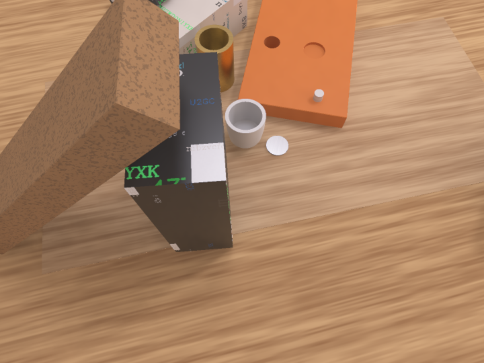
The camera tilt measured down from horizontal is 66 deg.
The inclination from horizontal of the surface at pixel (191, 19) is 0 deg.
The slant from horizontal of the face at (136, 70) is 46 deg.
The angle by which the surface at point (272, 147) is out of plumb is 90 deg.
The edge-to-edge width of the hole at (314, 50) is 2cm.
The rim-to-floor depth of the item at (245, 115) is 3cm.
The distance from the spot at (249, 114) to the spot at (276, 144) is 4cm.
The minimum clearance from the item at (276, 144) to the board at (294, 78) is 2cm.
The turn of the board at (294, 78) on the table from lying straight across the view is 79 deg.
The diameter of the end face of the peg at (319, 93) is 1cm.
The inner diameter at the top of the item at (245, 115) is 3cm.
